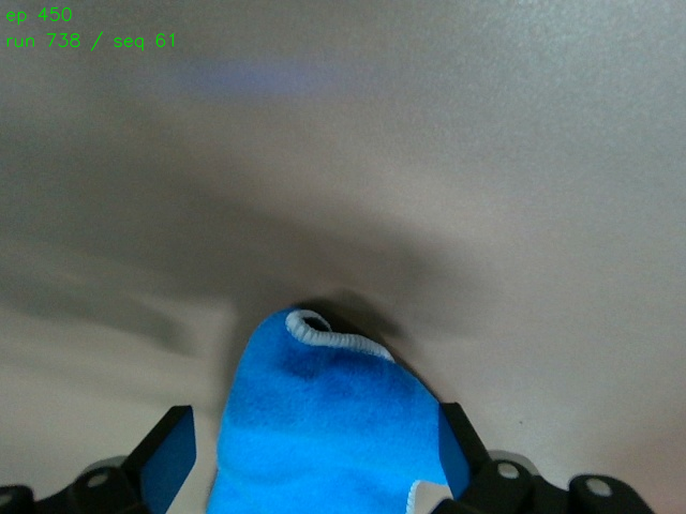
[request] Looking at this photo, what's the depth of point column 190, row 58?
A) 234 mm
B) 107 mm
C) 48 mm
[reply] B
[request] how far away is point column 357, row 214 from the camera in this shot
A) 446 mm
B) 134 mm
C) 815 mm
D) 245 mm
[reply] B
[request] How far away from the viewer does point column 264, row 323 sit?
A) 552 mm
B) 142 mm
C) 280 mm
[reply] B
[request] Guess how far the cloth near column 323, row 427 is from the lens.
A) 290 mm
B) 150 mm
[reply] B
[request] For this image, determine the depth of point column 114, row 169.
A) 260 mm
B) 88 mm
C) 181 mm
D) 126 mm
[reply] D
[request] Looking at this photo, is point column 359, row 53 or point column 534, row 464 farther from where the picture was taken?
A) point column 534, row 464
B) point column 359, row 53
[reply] A
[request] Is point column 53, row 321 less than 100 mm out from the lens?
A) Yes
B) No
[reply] B
